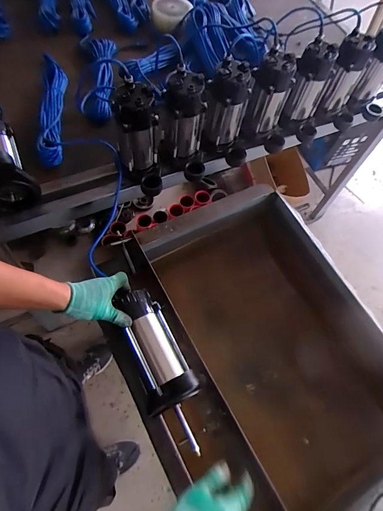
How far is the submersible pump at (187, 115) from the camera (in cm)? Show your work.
Opposite edges: (185, 66), (185, 177)
True size ≈ 28.3 cm
Size in pixels = 177 - 66 = 111 px
Focal length ≈ 330 px
Distance from the camera = focal length · true size / size in pixels = 330 · 28.3 / 111 = 84.1 cm
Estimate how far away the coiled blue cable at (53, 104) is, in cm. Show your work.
Opposite edges: (55, 61), (48, 168)
True size ≈ 29.8 cm
Size in pixels = √((55 - 48)² + (168 - 61)²) = 107 px
Distance from the camera = focal length · true size / size in pixels = 330 · 29.8 / 107 = 91.9 cm
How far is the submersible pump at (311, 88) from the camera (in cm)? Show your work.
Opposite edges: (319, 35), (290, 134)
True size ≈ 30.2 cm
Size in pixels = √((319 - 290)² + (134 - 35)²) = 103 px
Distance from the camera = focal length · true size / size in pixels = 330 · 30.2 / 103 = 96.8 cm
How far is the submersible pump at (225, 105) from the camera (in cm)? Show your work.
Opposite edges: (236, 60), (227, 163)
True size ≈ 27.8 cm
Size in pixels = √((236 - 227)² + (163 - 60)²) = 103 px
Distance from the camera = focal length · true size / size in pixels = 330 · 27.8 / 103 = 89.1 cm
